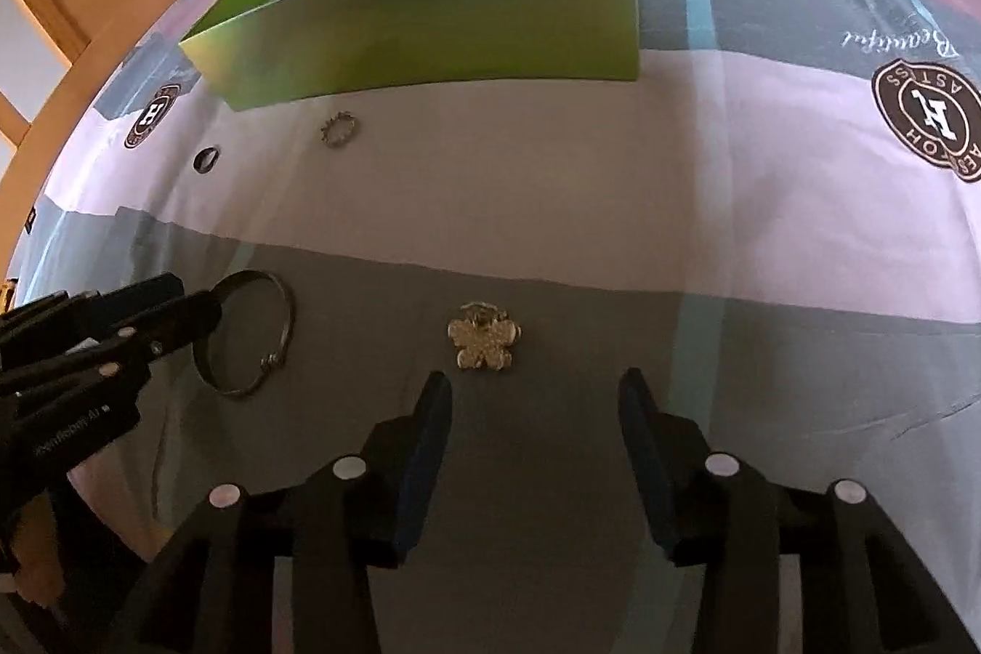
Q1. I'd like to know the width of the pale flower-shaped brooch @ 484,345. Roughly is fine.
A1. 1in.

